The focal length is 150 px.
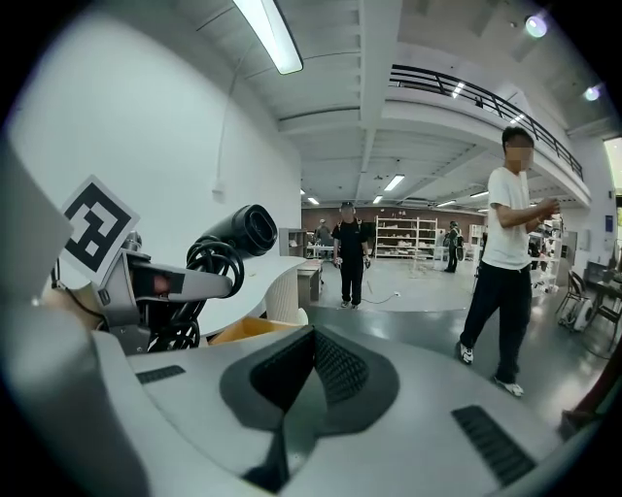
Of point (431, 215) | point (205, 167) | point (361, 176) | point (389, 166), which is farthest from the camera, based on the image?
point (431, 215)

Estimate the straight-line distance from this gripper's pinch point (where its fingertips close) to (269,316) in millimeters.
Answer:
1237

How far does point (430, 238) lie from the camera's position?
486.0 centimetres

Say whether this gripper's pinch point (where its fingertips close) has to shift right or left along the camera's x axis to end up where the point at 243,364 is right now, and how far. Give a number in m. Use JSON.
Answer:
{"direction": "left", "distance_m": 0.025}

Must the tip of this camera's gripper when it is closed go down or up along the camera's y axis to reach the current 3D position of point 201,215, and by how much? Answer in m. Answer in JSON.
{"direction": "up", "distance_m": 0.301}

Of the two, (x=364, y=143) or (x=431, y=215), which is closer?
(x=364, y=143)

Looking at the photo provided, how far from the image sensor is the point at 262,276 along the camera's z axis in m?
0.77

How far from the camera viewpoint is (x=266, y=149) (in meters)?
1.50

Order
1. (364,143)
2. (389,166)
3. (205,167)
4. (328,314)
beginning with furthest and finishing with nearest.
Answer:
(389,166)
(364,143)
(328,314)
(205,167)

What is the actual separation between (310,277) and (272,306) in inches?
35.00

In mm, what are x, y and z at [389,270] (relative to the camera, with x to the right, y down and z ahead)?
(2397, 540, 4320)

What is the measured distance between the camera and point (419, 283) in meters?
3.18

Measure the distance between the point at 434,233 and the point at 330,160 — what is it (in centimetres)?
494.1

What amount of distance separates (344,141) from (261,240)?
9.739 ft

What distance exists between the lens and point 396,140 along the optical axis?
2.04 metres

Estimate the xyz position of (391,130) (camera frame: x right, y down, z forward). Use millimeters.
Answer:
(1276, -2019, 1819)

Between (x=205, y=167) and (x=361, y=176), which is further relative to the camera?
(x=361, y=176)

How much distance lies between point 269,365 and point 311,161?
3.69 meters

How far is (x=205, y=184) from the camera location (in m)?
0.82

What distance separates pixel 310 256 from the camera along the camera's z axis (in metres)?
4.94

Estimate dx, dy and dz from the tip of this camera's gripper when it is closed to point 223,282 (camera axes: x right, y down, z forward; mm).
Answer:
(-95, -19, 42)

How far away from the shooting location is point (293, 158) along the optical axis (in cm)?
230.1

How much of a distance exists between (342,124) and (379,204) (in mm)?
4139

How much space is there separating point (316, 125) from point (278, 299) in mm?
2161

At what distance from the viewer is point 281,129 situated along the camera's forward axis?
1704 millimetres

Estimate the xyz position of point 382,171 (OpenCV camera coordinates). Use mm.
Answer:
(1788, -2127, 3304)

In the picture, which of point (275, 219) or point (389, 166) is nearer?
point (275, 219)
